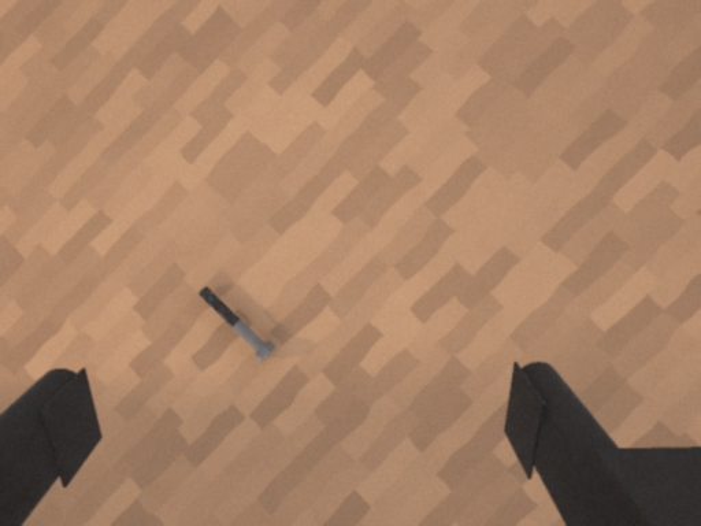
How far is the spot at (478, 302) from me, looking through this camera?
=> 17.4 cm
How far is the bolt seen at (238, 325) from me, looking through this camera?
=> 17.7 cm
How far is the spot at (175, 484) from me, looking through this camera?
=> 18.2 cm
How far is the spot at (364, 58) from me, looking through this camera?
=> 18.7 cm
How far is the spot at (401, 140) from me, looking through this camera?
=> 18.2 cm
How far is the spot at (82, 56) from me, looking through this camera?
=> 20.1 cm
